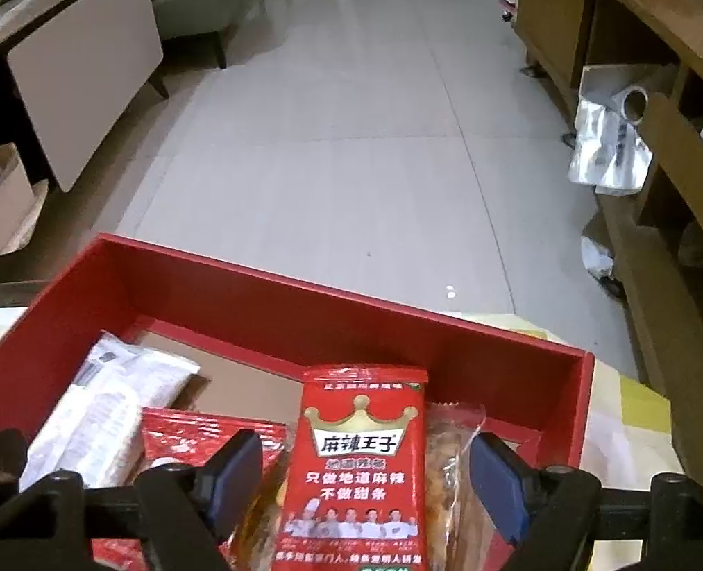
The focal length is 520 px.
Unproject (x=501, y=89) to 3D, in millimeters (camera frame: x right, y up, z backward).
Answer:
(353, 474, -1143)

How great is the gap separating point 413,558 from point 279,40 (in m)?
1.557

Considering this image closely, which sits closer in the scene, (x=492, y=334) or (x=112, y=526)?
(x=112, y=526)

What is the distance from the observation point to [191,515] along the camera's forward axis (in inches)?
2.91

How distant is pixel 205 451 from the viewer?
0.233 m

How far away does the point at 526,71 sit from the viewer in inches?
48.23

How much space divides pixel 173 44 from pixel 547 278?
1338 millimetres

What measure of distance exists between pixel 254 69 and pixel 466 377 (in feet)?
4.126

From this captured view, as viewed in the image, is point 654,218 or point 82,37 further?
point 82,37

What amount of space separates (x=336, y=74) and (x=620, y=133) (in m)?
0.782

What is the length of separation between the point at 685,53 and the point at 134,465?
1.761 ft

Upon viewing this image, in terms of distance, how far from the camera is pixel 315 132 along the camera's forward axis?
1.014 meters

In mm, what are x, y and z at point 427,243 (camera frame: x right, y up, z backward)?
(112, 64, -767)

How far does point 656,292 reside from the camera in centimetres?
50.7

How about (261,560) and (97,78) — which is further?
(97,78)

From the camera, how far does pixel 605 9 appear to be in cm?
72.5

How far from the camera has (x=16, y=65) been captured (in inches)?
23.09

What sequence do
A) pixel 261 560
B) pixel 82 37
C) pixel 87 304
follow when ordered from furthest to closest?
1. pixel 82 37
2. pixel 87 304
3. pixel 261 560

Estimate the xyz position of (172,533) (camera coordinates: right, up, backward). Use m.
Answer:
(-0.027, -0.036, -0.068)

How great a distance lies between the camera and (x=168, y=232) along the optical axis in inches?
32.59

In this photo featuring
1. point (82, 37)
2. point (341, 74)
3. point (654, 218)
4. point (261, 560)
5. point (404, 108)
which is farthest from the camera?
point (341, 74)

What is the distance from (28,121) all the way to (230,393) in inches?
24.98

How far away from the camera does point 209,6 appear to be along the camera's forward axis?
3.804 feet
